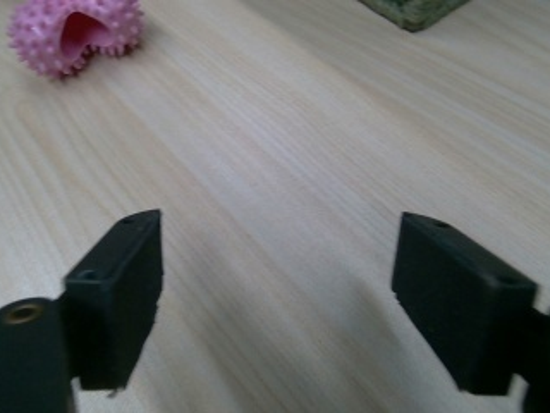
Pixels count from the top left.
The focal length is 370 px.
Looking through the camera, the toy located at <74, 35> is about 16cm away.
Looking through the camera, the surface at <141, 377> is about 11cm away.
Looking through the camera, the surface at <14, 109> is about 16cm away.
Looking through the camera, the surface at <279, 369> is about 11cm away.
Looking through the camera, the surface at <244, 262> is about 13cm away.
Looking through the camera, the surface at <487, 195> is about 14cm away.
